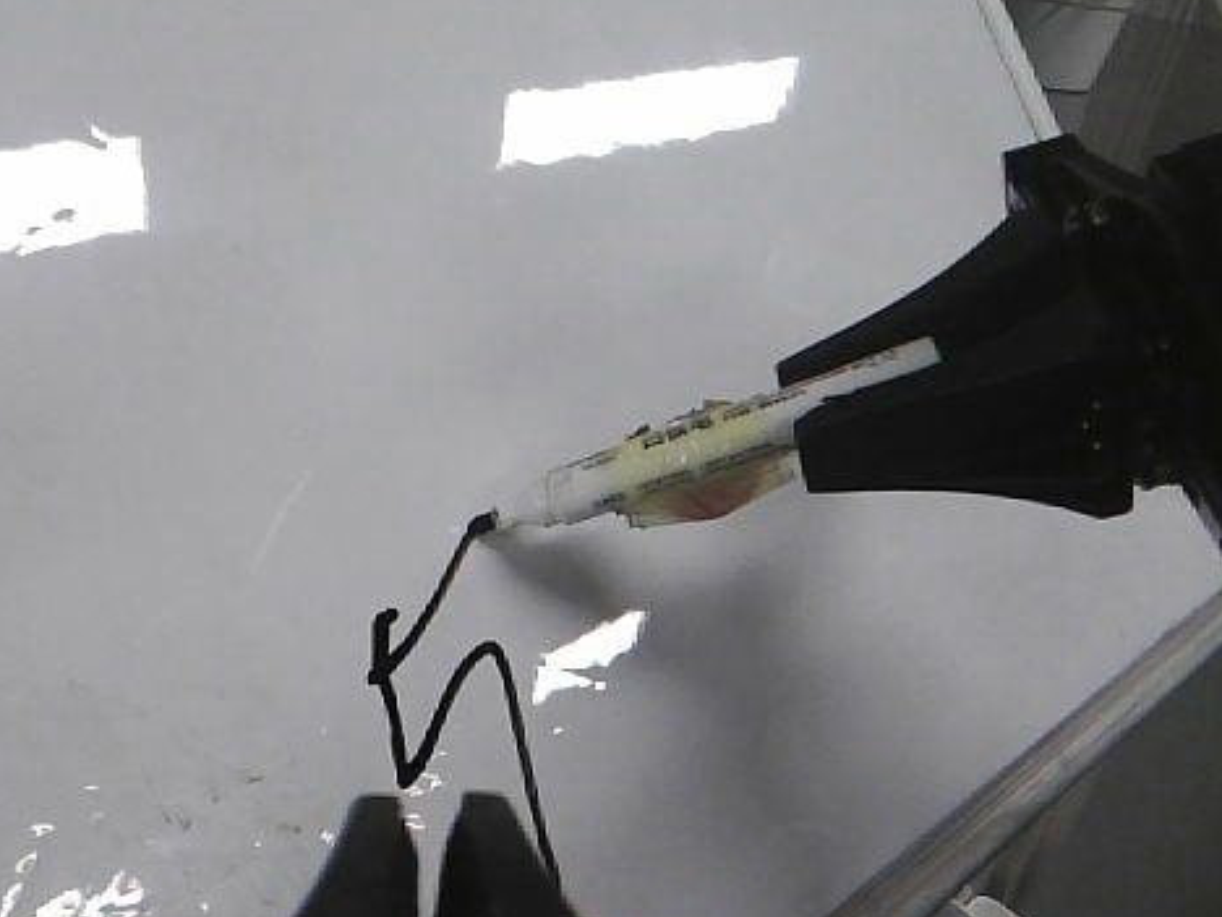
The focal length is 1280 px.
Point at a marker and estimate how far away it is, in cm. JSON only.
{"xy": [703, 463], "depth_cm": 31.4}
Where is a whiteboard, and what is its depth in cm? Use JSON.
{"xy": [6, 547], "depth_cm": 26.8}
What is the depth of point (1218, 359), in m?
0.267
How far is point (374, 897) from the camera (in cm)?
9.1
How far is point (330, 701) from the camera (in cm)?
30.4
